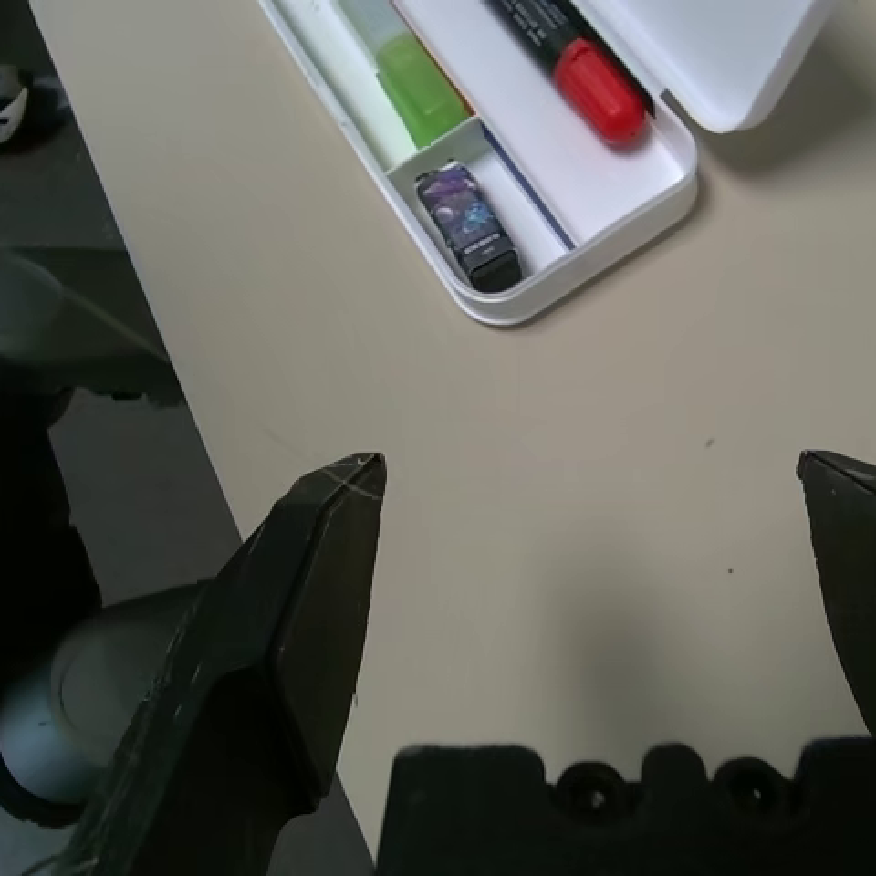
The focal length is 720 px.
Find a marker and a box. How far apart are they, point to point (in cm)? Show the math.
Marker: at (586, 73), depth ≈ 22.7 cm
Box: at (581, 201), depth ≈ 22.7 cm
Gap in the image plane ≈ 4.1 cm
Depth gap = 22.7 − 22.7 = 0.0 cm
Total distance = √(gap in the image plane² + depth gap²) = √(4.1² + 0.0²) = 4.1 cm
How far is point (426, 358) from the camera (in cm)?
22.3
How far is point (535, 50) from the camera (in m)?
0.235
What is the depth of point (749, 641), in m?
0.188
